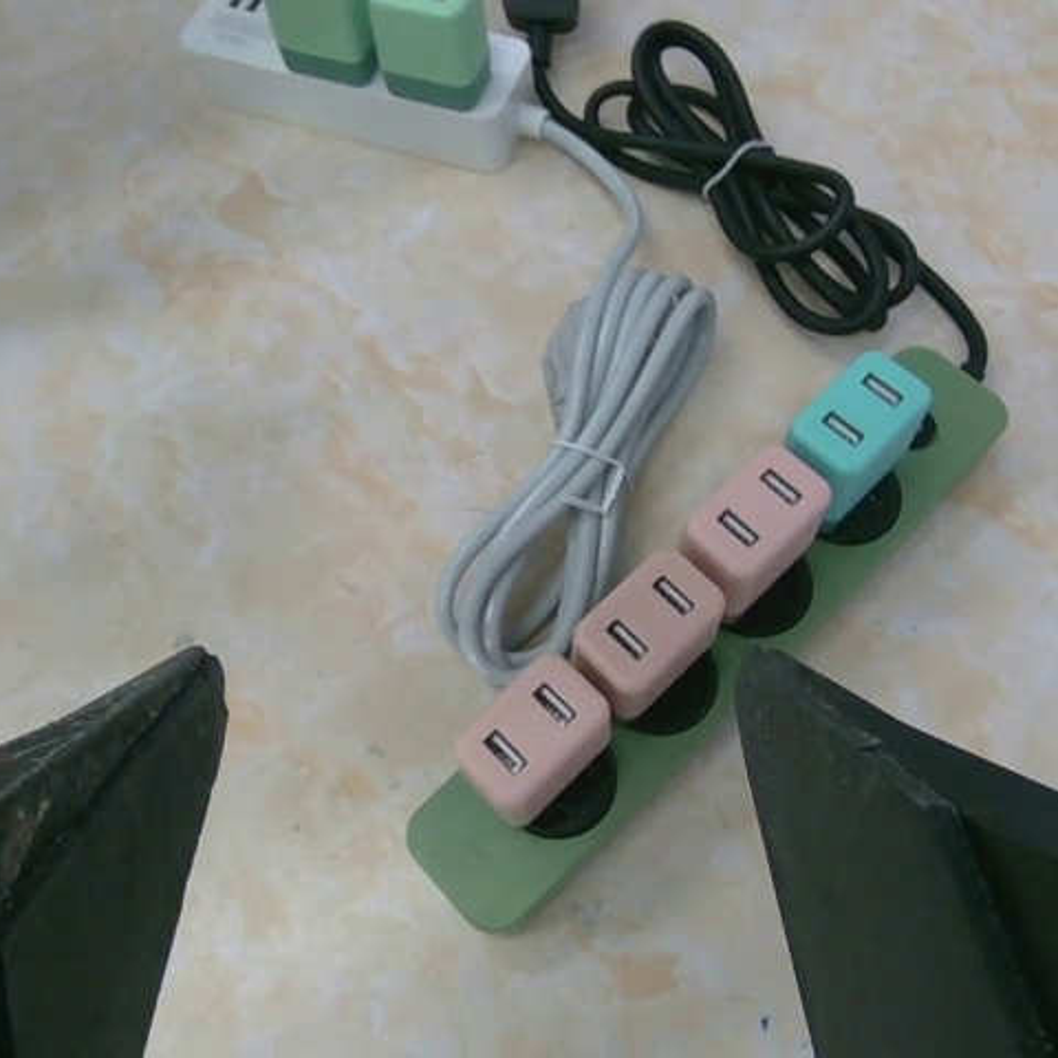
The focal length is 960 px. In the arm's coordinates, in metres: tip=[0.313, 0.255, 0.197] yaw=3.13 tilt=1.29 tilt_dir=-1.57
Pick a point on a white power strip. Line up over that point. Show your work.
White power strip: pixel (461, 137)
Going straight down, the gripper lands at: (515, 782)
Gap right in the picture ≈ -0.024 m
Gap up in the picture ≈ 0.279 m
Picture right, in the arm's axes = (cos(yaw), sin(yaw)) = (cos(3.13), sin(3.13)) = (-1.000, 0.012)
Picture up, in the arm's axes = (-sin(yaw), cos(yaw)) = (-0.012, -1.000)
Move = gap right · picture right + gap up · picture up = -0.024 · (-1.000, 0.012) + 0.279 · (-0.012, -1.000) = (0.021, -0.279) m
Target = tip + move = (0.313, 0.255) + (0.021, -0.279) = (0.334, -0.024) m
Length of the move = √(0.021² + (-0.279)²) = 0.280 m
Already lined up (within 0.02 m)? 0.280 ≥ 0.02, so no
